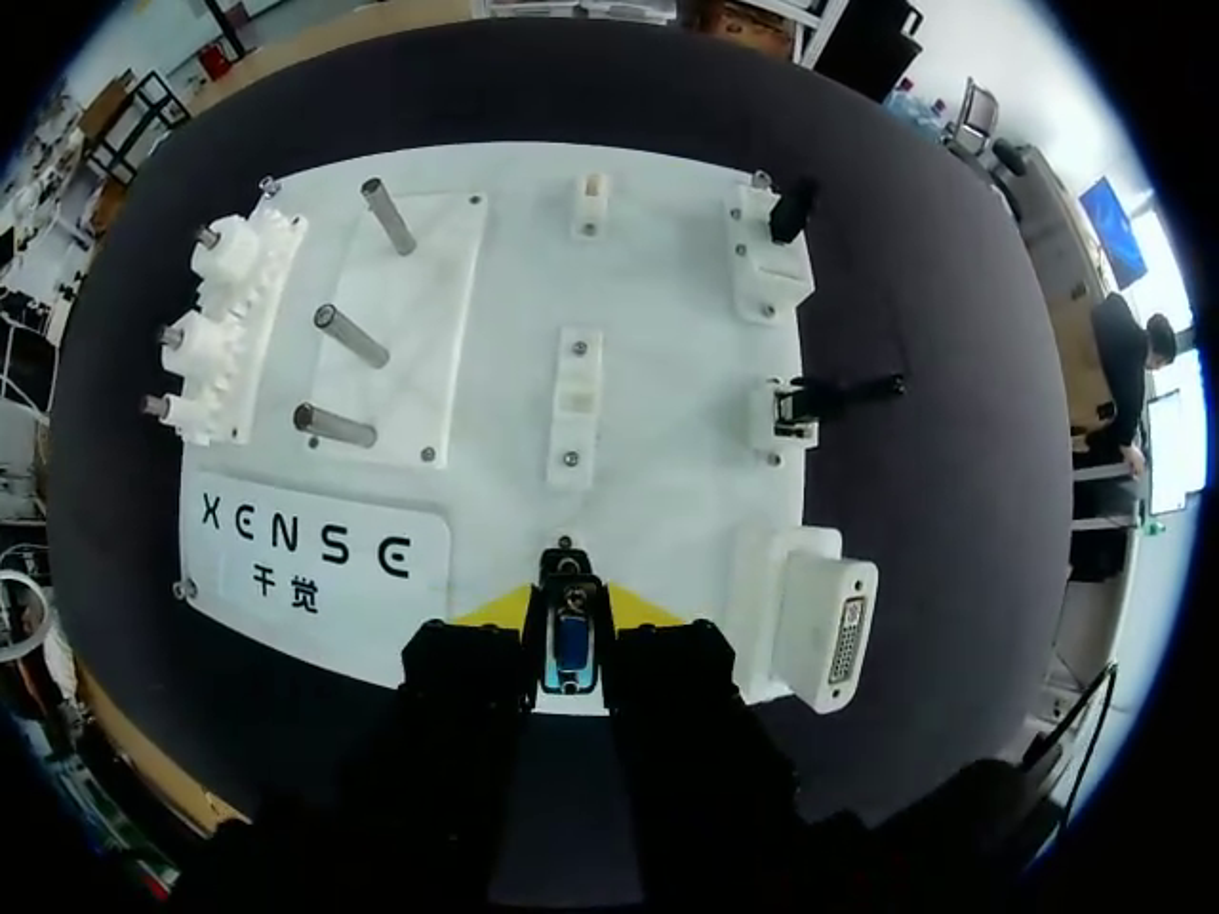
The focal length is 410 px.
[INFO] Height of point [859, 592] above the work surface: 0.064 m
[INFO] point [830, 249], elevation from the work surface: 0.000 m
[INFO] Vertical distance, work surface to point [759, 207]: 0.028 m
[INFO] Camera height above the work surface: 0.149 m
